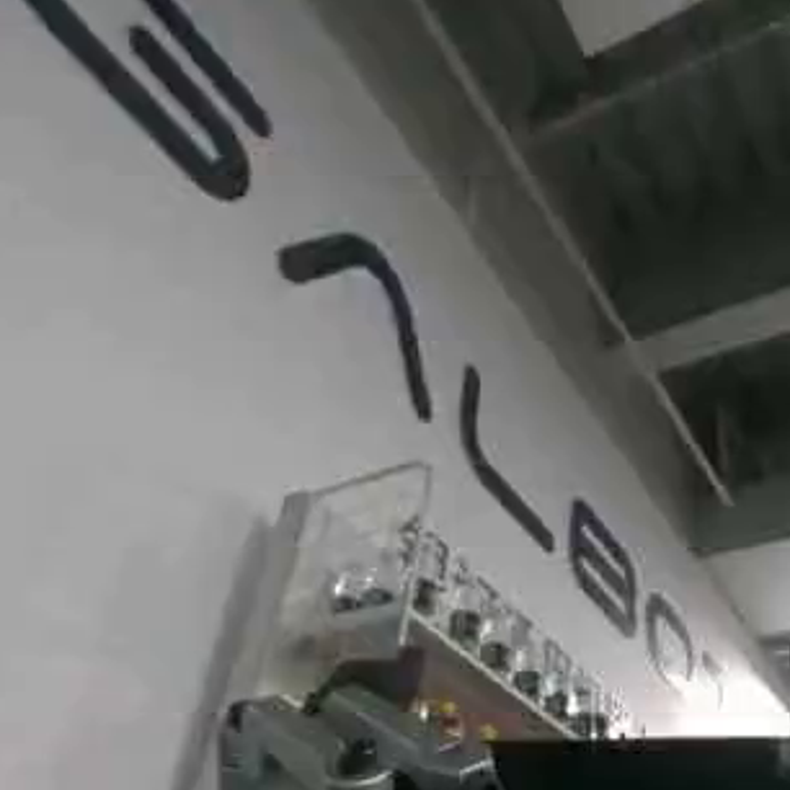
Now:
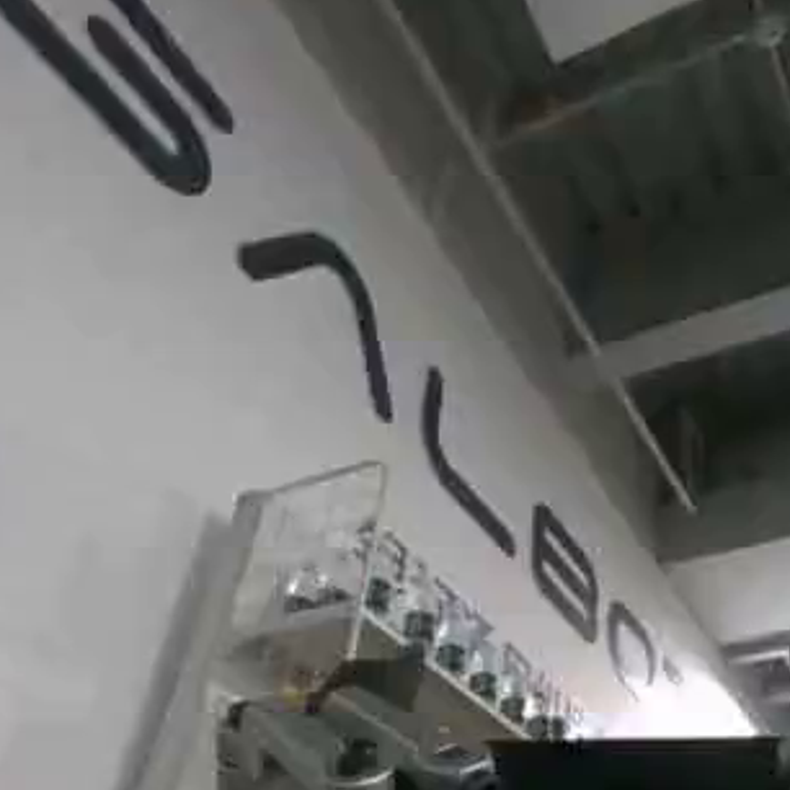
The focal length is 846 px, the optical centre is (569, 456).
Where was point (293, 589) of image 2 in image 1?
[339, 590]
